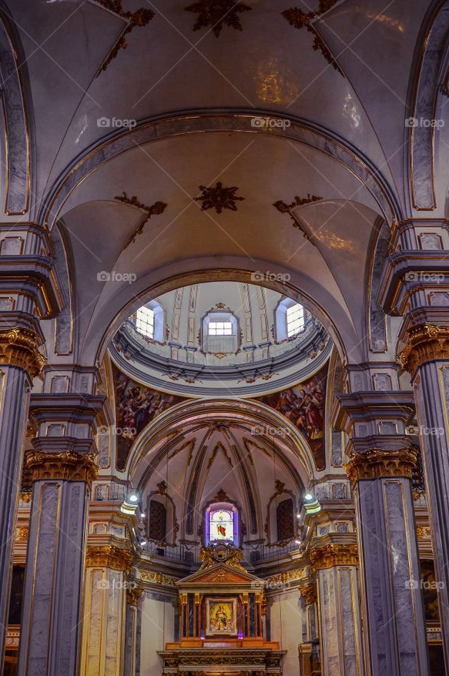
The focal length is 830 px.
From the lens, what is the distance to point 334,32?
39.7 ft

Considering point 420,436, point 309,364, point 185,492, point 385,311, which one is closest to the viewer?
point 420,436

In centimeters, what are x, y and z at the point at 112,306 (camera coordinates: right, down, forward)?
(-229, -65, 1691)

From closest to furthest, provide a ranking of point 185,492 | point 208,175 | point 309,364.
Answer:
point 208,175, point 309,364, point 185,492

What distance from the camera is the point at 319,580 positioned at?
22561 millimetres

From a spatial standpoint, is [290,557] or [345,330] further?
[290,557]

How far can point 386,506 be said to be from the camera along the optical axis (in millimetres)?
14711

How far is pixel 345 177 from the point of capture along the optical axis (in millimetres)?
14344

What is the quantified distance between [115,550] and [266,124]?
43.3 ft

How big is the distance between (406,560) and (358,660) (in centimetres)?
649

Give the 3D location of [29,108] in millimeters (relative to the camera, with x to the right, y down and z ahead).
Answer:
(-2867, -3360, 12342)

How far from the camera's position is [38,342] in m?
11.6

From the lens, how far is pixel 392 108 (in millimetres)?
12470

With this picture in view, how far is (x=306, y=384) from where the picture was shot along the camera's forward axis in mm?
25246

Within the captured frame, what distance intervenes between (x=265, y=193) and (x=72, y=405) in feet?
17.8

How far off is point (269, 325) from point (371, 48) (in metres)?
17.4

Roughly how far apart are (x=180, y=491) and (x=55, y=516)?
16.8 metres

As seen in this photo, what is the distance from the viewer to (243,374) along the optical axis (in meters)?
27.6

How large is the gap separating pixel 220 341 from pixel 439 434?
64.9 ft

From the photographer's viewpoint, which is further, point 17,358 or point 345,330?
point 345,330

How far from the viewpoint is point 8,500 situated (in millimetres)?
10038

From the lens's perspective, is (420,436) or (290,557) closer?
(420,436)

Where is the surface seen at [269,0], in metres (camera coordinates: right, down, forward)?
(0.62, -4.72, 11.90)
